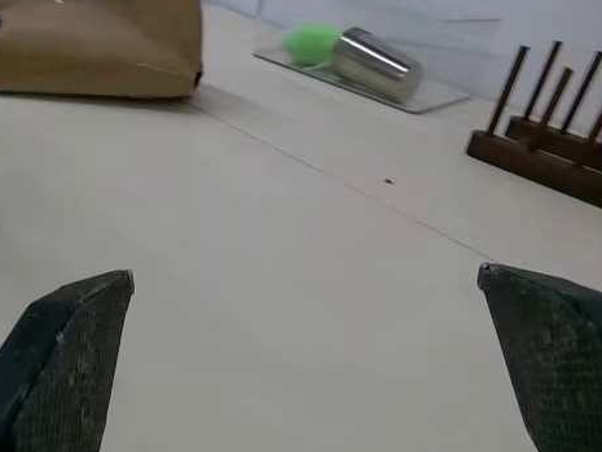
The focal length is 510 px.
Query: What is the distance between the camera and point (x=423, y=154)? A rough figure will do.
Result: It's about 44 cm away.
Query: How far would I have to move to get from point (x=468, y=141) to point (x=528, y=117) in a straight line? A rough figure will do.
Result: Approximately 8 cm.
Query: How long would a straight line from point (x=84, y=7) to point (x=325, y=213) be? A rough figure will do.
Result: Estimated: 25 cm.
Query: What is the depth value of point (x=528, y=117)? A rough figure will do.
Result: Somewhere near 52 cm.
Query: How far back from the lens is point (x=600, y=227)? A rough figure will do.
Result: Its depth is about 37 cm.
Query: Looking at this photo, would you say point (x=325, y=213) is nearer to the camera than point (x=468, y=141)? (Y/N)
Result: Y
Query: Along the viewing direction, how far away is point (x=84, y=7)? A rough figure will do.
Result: Its depth is about 38 cm.
